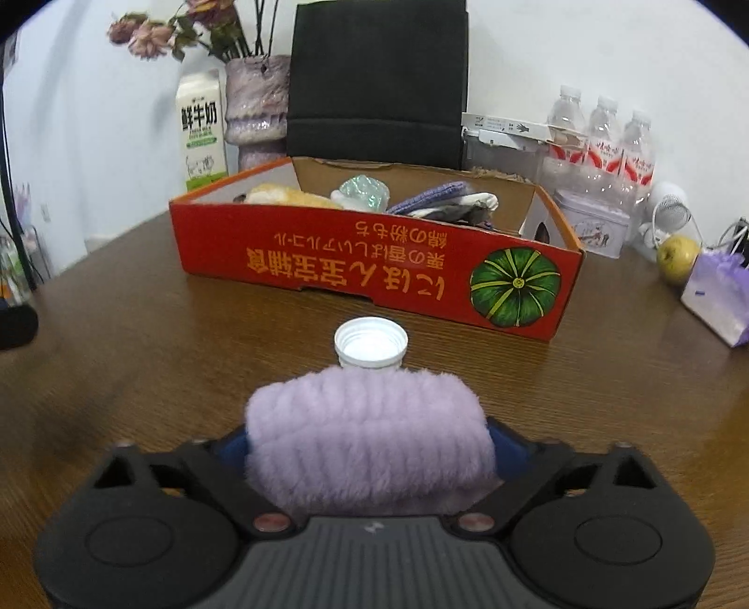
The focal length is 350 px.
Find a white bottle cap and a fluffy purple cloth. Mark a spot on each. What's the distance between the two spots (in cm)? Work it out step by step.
White bottle cap: at (365, 341), depth ≈ 19.5 cm
Fluffy purple cloth: at (341, 441), depth ≈ 10.3 cm
Gap across the image ≈ 3.0 cm
Depth gap = 19.5 − 10.3 = 9.2 cm
Total distance = √(gap across the image² + depth gap²) = √(3.0² + 9.2²) = 9.7 cm
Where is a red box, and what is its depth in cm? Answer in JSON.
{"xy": [510, 282], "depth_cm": 20.8}
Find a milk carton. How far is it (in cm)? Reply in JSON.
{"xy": [199, 92], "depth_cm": 38.9}
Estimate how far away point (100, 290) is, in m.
0.28
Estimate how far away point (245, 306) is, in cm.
25.0
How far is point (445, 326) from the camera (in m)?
0.24
